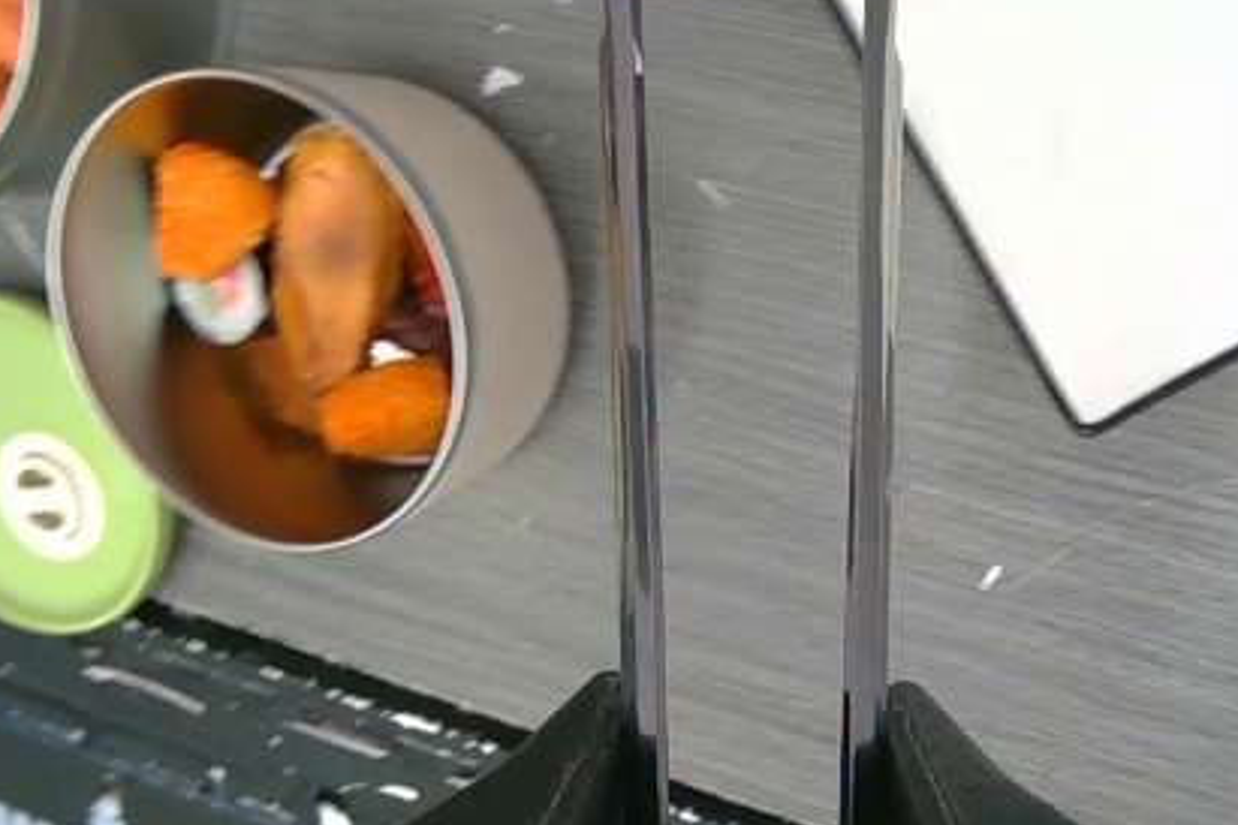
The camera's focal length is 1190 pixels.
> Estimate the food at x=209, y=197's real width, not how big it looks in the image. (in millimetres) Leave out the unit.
29
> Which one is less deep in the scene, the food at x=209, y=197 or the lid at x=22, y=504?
food
